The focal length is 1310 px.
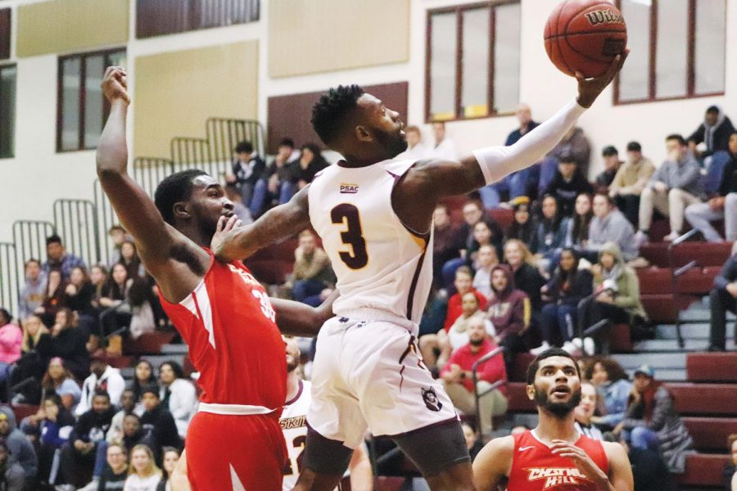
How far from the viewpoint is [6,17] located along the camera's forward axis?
76.6ft

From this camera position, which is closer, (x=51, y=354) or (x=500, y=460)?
(x=500, y=460)

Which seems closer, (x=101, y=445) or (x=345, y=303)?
(x=345, y=303)

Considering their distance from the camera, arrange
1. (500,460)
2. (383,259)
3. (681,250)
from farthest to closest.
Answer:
1. (681,250)
2. (500,460)
3. (383,259)

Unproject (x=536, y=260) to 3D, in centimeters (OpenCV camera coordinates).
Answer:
(176, 16, 1370)

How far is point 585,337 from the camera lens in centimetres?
1261

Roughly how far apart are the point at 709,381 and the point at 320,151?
756 centimetres

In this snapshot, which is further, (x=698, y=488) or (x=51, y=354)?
(x=51, y=354)

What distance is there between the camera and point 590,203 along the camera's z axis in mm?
13906

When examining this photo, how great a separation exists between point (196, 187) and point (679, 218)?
938 cm

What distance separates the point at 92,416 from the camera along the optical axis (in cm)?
1462

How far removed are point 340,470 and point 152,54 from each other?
17045 millimetres

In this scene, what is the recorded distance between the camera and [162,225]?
5.15m

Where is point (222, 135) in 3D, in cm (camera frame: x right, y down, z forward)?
(-222, -167, 1989)

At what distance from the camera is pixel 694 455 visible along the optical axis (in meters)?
11.0

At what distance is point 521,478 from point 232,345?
167 centimetres

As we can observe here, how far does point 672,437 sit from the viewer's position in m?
11.1

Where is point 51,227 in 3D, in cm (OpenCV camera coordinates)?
(-529, -29, 2188)

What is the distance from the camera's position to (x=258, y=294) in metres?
5.45

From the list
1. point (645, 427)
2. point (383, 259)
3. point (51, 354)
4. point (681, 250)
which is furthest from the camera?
point (51, 354)

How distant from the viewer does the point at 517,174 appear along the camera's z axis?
15.6m

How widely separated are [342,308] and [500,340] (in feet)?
25.5

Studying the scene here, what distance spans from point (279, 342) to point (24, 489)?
10423 millimetres
